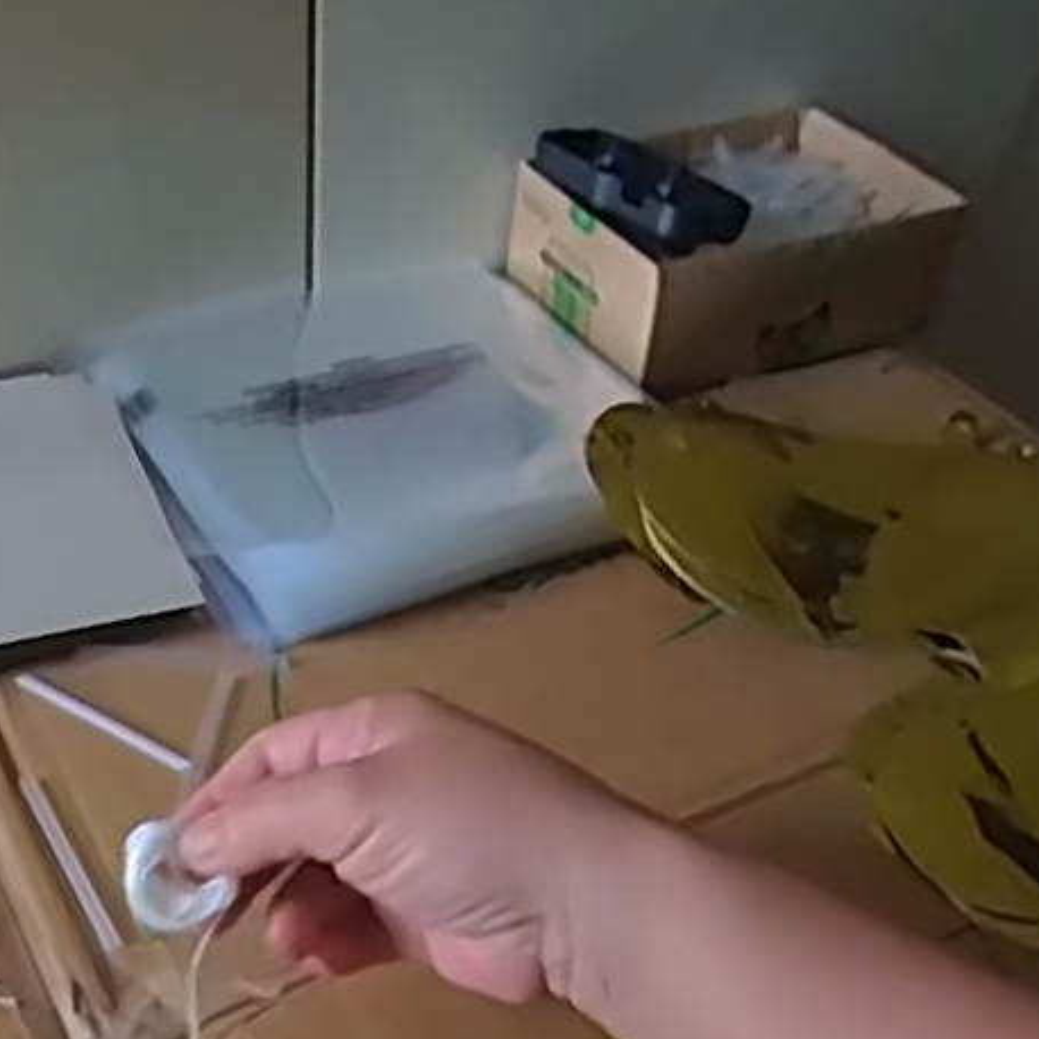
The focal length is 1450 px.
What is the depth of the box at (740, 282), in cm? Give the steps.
Edge pixels: (518, 285), (967, 199)
Real span: about 22.8 cm
Apparent span = sqrt((967 - 518)^2 + (285 - 199)^2) = 457 px
Depth = focal length * real span / apparent span = 1450 * 22.8 / 457 = 72.3 cm
